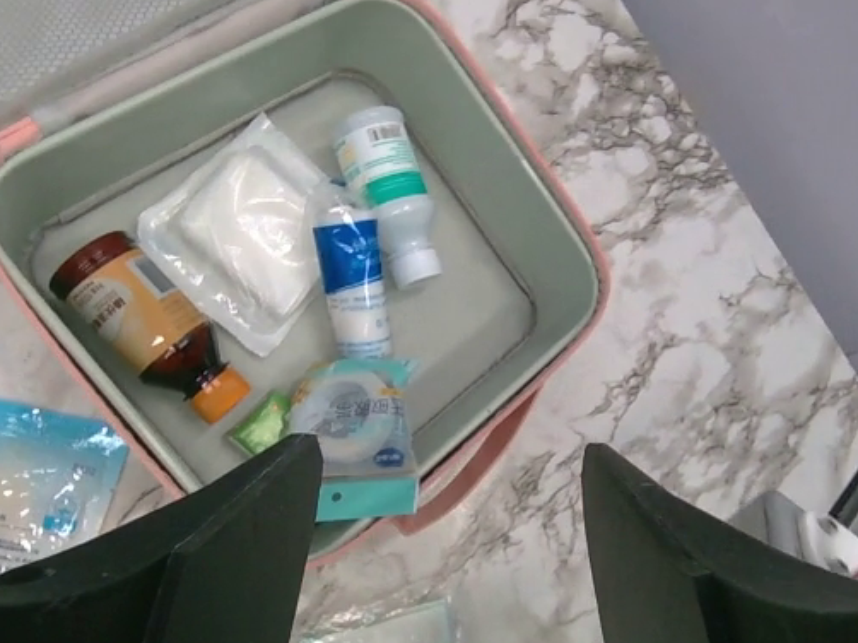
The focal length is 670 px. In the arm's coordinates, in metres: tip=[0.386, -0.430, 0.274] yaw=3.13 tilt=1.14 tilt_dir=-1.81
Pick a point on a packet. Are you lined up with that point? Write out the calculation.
Packet: at (231, 235)
Where the gripper would land, going straight down: (267, 497)
Error right in the image ~ -0.032 m
Error up in the image ~ 0.137 m
Image right, in the arm's axes = (cos(yaw), sin(yaw)) = (cos(3.13), sin(3.13)) = (-1.000, 0.012)
Image up, in the arm's axes = (-sin(yaw), cos(yaw)) = (-0.012, -1.000)
Move = error right * image right + error up * image up = -0.032 * (-1.000, 0.012) + 0.137 * (-0.012, -1.000) = (0.030, -0.137) m
Target = tip + move = (0.386, -0.430) + (0.030, -0.137) = (0.416, -0.567) m
Length of the move = sqrt(0.030**2 + (-0.137)**2) = 0.140 m
Lined up (within 0.02 m)? 0.140 >= 0.02, so no
